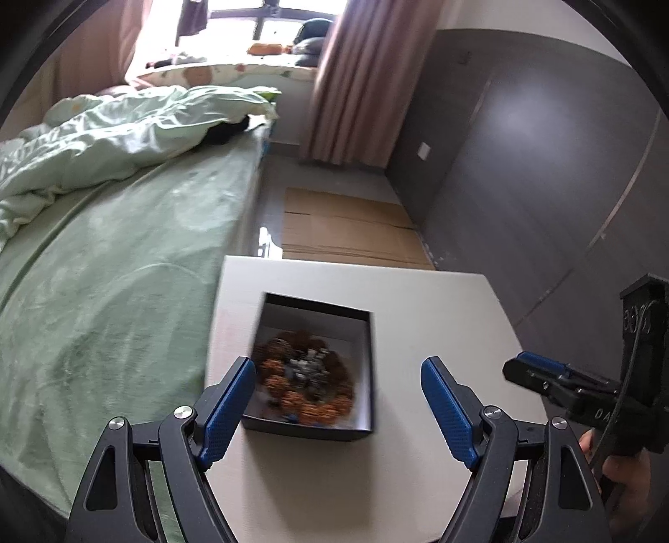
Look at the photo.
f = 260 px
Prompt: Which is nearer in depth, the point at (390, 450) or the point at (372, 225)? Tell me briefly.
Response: The point at (390, 450) is nearer.

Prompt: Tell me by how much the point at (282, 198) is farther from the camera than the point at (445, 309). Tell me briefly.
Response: Just about 0.86 meters.

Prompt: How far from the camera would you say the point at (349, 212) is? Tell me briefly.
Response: I'd estimate 1.26 meters.

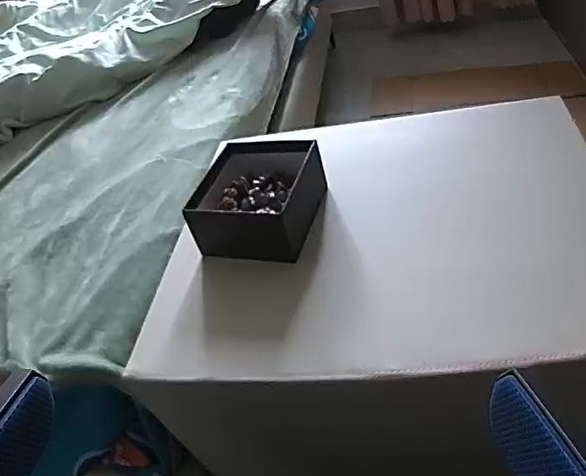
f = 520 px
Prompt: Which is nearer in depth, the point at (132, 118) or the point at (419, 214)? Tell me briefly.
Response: The point at (419, 214) is nearer.

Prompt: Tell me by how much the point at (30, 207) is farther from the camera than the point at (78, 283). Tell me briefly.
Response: Just about 0.16 meters.

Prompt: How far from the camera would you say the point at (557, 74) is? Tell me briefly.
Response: I'd estimate 1.39 meters.

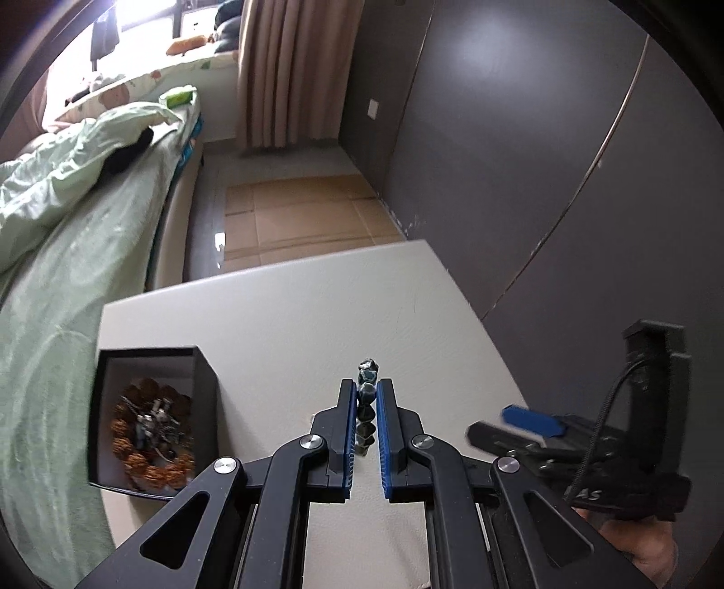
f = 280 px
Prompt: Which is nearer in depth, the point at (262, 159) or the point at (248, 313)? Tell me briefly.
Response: The point at (248, 313) is nearer.

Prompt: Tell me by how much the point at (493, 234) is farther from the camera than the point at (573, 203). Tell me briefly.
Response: Just about 0.24 meters.

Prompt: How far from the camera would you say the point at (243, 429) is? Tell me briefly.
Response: I'd estimate 0.20 meters.

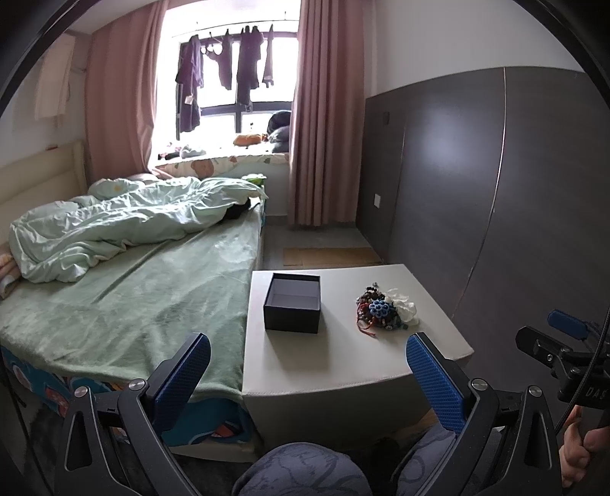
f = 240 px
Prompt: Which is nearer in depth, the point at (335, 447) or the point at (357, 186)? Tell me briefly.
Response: The point at (335, 447) is nearer.

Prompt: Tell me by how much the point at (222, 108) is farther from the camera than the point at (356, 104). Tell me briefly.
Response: Just about 0.66 meters.

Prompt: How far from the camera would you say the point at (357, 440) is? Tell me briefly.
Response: I'd estimate 0.50 meters.

